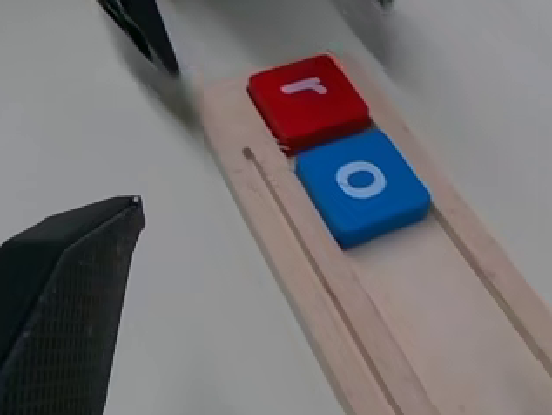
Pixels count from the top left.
Which is the more faraway one, the spot at pixel (134, 222) or the spot at pixel (340, 271)?
Answer: The more distant is the spot at pixel (340, 271).
Which is the more faraway one, the spot at pixel (329, 224) or the spot at pixel (538, 82)?
Answer: The more distant is the spot at pixel (538, 82).
How far from the camera would you say the spot at pixel (175, 163) is?
Answer: That's 21.1 cm.
What's the z-distance of the spot at pixel (507, 166) from the camera?
Answer: It's about 21.1 cm away.
In this picture, how far from the camera is the spot at pixel (343, 67)?
Answer: I'd say 23.7 cm.
Between the spot at pixel (175, 163) and the spot at pixel (343, 67), what's the distance?
Answer: ~7.0 cm
What distance is there between the spot at pixel (329, 224) and the spot at pixel (340, 271)?
Answer: Straight line: 1.4 cm.
